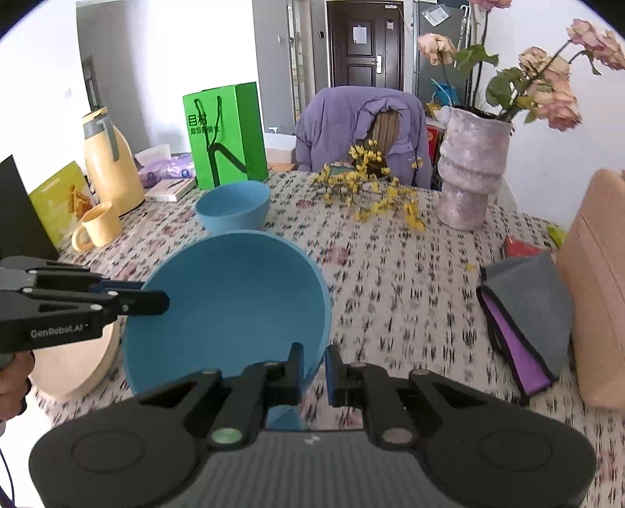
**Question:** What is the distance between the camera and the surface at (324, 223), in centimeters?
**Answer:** That's 56.4 cm.

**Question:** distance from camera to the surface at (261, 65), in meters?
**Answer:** The camera is 2.266 m from the surface at (261, 65).

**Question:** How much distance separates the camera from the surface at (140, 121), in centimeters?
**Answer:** The surface at (140, 121) sits about 298.1 cm away.

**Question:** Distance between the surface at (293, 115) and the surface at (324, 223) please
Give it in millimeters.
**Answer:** Somewhere around 3367 mm.

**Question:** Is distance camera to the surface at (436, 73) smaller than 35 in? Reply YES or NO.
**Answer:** NO

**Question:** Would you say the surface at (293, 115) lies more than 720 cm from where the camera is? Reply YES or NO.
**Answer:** NO

